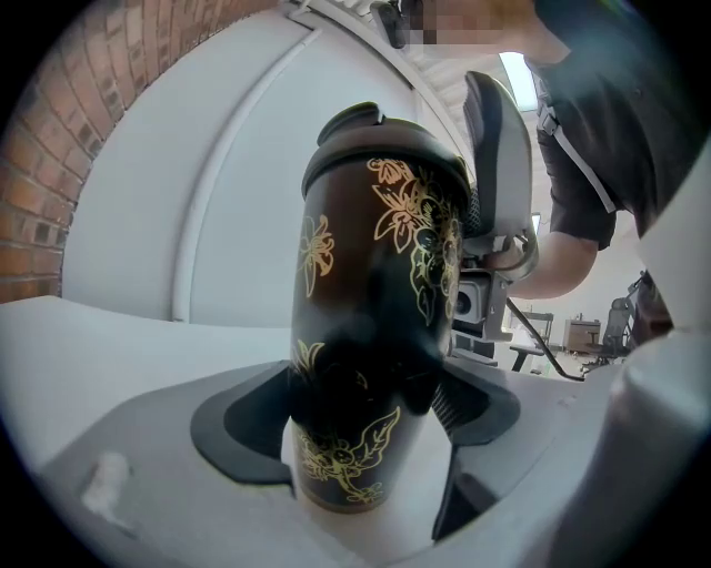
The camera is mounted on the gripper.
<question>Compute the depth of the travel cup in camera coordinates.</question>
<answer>6.9 centimetres</answer>
